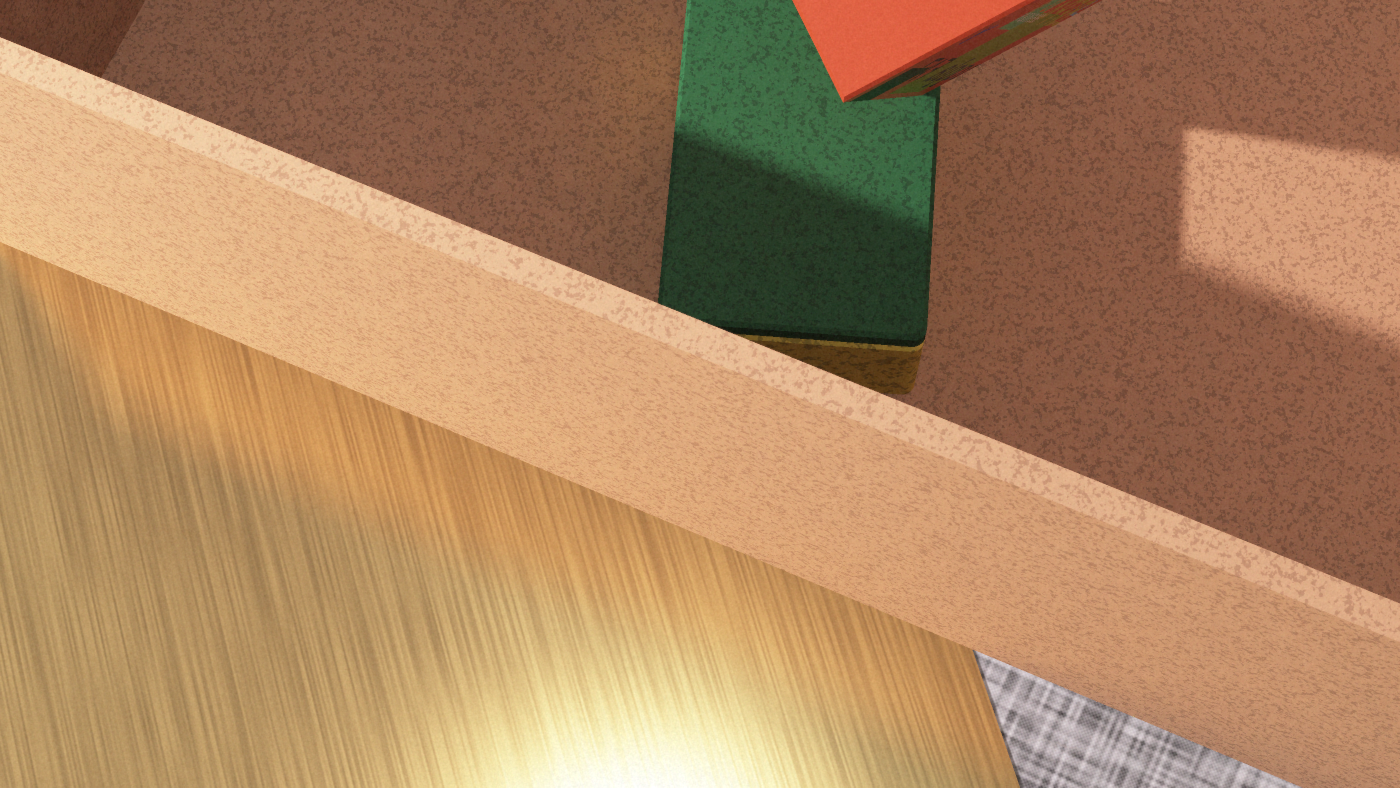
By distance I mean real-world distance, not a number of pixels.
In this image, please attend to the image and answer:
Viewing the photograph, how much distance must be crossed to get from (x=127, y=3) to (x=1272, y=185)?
27.4cm

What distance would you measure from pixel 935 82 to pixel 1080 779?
0.153 meters

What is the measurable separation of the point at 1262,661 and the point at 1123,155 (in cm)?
15.6

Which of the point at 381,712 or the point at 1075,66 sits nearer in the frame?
the point at 381,712

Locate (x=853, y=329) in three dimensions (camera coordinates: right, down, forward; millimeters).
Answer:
(32, -14, 483)

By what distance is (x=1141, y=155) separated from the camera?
1.760 feet

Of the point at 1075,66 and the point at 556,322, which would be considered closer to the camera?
the point at 556,322

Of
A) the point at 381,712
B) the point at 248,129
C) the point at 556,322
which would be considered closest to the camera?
the point at 556,322

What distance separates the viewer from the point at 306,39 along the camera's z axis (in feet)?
1.802

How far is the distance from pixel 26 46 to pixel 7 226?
0.138ft

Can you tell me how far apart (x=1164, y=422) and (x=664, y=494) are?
0.380ft

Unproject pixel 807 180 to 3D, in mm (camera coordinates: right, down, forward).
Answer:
(23, -46, 494)

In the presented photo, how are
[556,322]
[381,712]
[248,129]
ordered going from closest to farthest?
[556,322] → [381,712] → [248,129]

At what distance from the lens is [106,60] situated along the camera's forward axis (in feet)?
1.791

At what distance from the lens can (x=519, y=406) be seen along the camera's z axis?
476 millimetres

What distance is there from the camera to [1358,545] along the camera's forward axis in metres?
0.505

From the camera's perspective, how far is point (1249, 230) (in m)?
0.530

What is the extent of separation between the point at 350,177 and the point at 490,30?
5.0 centimetres

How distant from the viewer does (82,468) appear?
51.8 cm

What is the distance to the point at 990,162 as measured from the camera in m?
0.536

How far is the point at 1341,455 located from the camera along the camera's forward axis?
0.512 meters

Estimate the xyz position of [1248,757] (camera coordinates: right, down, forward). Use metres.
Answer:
(0.117, 0.078, 0.487)
